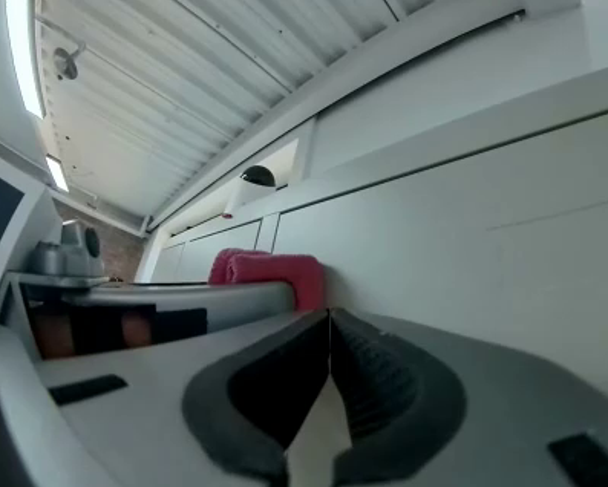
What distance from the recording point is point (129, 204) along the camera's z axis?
12.017 ft

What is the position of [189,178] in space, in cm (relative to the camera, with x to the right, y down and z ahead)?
(-129.9, -68.6, 240.7)

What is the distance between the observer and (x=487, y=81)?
47.5 cm

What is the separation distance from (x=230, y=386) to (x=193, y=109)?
1847 mm

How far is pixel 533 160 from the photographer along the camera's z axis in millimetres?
78

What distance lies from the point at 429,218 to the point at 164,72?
1738 millimetres

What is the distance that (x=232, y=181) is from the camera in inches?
66.93

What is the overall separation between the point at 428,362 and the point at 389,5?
1217 millimetres

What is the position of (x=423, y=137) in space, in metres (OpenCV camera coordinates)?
(0.080, -0.070, 0.131)

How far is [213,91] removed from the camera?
1.238 meters

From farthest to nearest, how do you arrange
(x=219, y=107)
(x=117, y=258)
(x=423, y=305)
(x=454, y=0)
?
1. (x=117, y=258)
2. (x=219, y=107)
3. (x=454, y=0)
4. (x=423, y=305)

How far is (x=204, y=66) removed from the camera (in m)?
1.066

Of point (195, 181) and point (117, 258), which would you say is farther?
point (117, 258)

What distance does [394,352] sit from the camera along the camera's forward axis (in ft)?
0.226

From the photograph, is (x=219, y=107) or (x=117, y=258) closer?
(x=219, y=107)

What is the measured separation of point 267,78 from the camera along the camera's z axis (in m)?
1.104

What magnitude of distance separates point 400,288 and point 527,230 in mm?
70

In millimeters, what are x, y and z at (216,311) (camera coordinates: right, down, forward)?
(-36, 29, 96)

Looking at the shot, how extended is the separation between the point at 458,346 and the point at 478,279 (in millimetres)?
44

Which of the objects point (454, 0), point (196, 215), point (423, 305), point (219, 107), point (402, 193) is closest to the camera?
point (423, 305)

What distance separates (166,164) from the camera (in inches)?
87.13

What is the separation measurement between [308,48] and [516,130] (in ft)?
3.991

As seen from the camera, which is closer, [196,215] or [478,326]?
[478,326]
